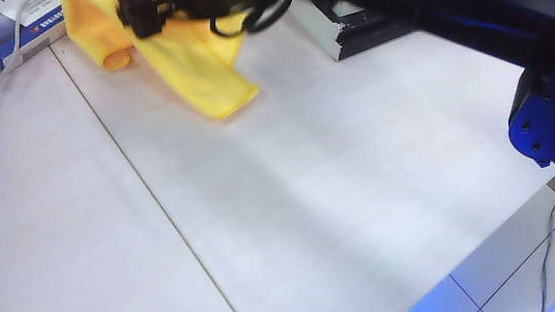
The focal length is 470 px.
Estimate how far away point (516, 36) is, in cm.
35.2
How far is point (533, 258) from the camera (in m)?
1.564
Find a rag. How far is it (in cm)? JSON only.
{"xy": [184, 53], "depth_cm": 56.7}
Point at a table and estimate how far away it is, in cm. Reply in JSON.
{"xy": [338, 199], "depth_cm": 55.3}
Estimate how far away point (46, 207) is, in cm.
45.6
